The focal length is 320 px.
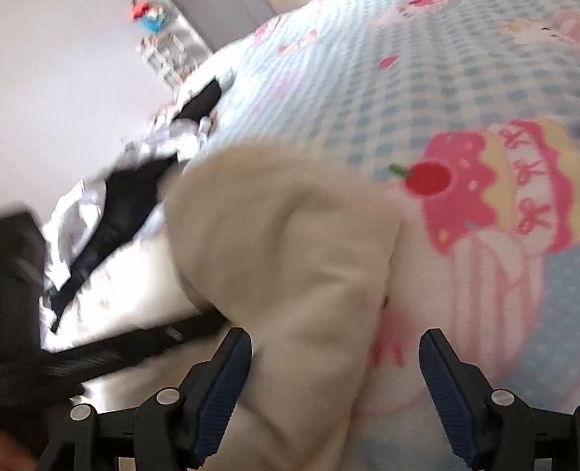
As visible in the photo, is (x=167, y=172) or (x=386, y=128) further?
(x=167, y=172)

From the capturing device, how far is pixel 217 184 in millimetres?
150

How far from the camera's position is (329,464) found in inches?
3.98

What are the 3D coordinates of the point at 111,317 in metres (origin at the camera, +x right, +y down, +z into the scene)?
(-0.188, 0.081, 0.290)

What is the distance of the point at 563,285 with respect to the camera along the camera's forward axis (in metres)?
0.093

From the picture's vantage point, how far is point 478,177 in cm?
16.1

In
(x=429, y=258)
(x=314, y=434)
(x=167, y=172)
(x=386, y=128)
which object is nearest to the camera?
(x=314, y=434)

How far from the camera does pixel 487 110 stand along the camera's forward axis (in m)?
0.192

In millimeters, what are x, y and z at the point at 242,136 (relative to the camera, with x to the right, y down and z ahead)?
(-72, -146, 457)

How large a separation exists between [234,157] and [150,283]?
166 millimetres

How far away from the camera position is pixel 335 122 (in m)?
0.309

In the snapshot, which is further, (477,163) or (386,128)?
(386,128)

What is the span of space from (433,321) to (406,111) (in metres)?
0.195

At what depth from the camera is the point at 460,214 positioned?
0.502ft

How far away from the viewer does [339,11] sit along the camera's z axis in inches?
27.87

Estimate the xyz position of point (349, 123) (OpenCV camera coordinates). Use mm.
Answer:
(55, -107, 290)

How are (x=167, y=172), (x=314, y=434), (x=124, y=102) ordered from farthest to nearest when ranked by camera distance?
(x=124, y=102), (x=167, y=172), (x=314, y=434)

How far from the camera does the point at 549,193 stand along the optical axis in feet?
0.405

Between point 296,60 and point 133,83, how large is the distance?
2391 millimetres

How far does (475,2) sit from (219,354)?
0.575 m

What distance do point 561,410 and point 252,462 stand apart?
0.376 ft

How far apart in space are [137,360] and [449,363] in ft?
0.413

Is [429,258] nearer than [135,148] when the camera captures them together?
Yes
